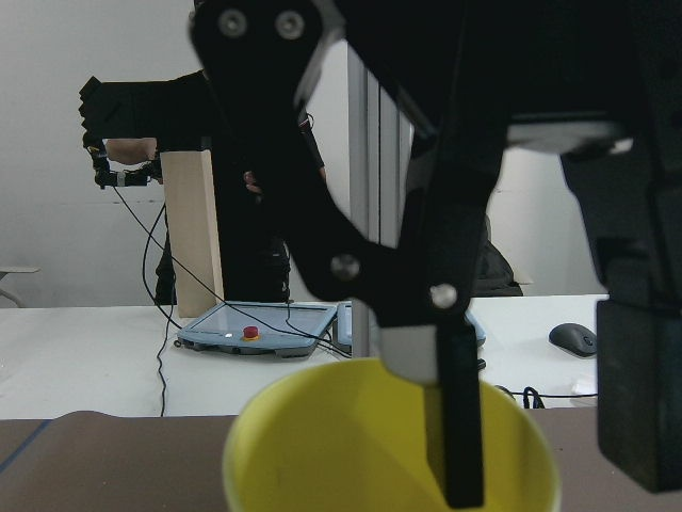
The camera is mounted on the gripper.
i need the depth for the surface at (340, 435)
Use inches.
6.7 inches.

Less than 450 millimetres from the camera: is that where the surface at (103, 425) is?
No.

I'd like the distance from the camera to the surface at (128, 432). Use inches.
22.5 inches.

